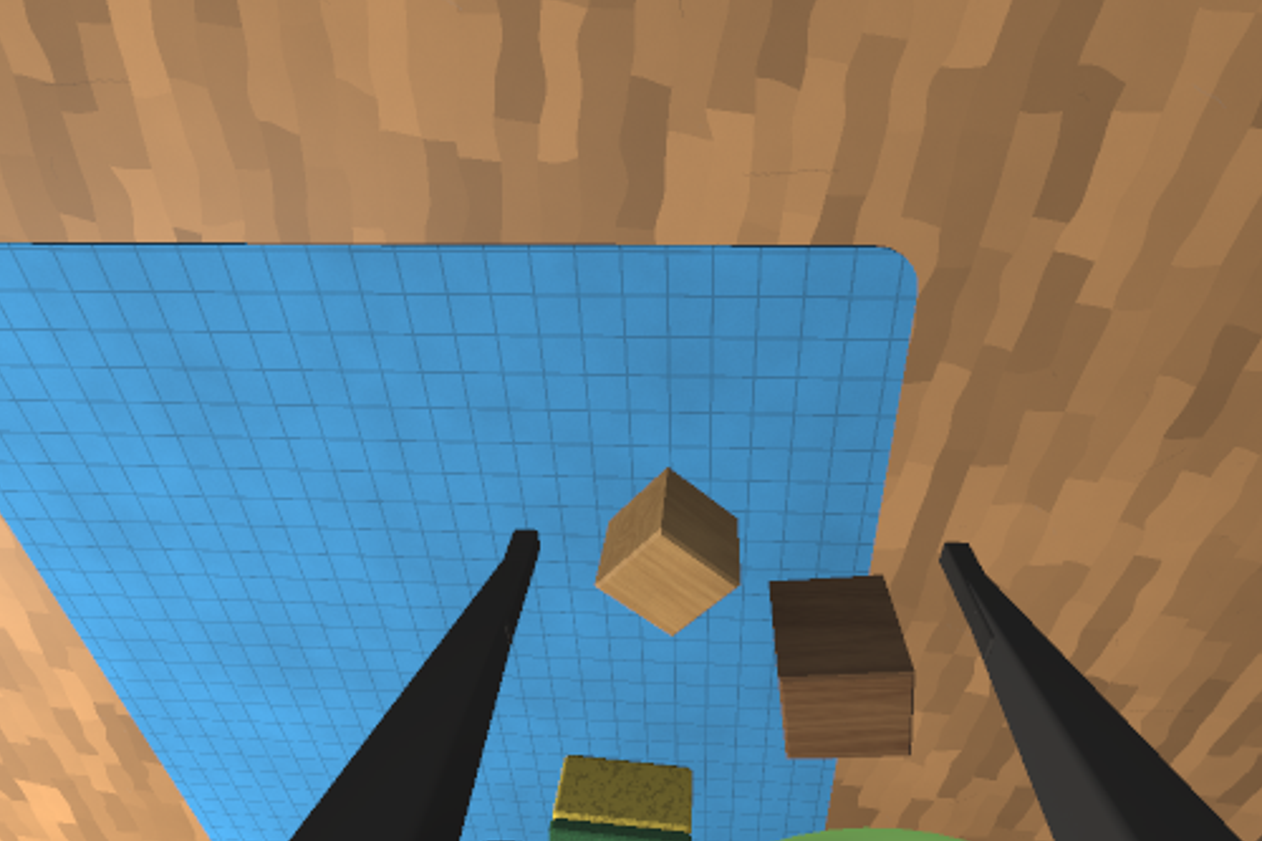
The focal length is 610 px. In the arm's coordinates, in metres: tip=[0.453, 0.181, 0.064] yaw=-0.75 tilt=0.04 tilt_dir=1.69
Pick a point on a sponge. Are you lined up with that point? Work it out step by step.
Sponge: pixel (622, 824)
Spot straight below the gripper: (733, 428)
Error right in the image ≈ -0.040 m
Error up in the image ≈ -0.199 m
Image right, in the arm's axes = (cos(yaw), sin(yaw)) = (cos(-0.75), sin(-0.75)) = (0.732, -0.682)
Image up, in the arm's axes = (-sin(yaw), cos(yaw)) = (0.682, 0.732)
Move = error right * image right + error up * image up = -0.040 * (0.732, -0.682) + (-0.199) * (0.682, 0.732) = (-0.165, -0.118) m
Goal = tip + move = (0.453, 0.181) + (-0.165, -0.118) = (0.288, 0.063) m
Distance to move = sqrt((-0.165)^2 + (-0.118)^2) = 0.203 m
Lined up (within 0.02 m)? 0.203 >= 0.02, so no
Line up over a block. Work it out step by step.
Block: pixel (670, 554)
Spot straight below the gripper: (733, 428)
Error right in the image ≈ -0.019 m
Error up in the image ≈ -0.026 m
Image right, in the arm's axes = (cos(yaw), sin(yaw)) = (cos(-0.75), sin(-0.75)) = (0.732, -0.682)
Image up, in the arm's axes = (-sin(yaw), cos(yaw)) = (0.682, 0.732)
Move = error right * image right + error up * image up = -0.019 * (0.732, -0.682) + (-0.026) * (0.682, 0.732) = (-0.032, -0.006) m
Goal = tip + move = (0.453, 0.181) + (-0.032, -0.006) = (0.421, 0.175) m
Distance to move = sqrt((-0.032)^2 + (-0.006)^2) = 0.033 m
Already lined up (within 0.02 m)? 0.033 >= 0.02, so no
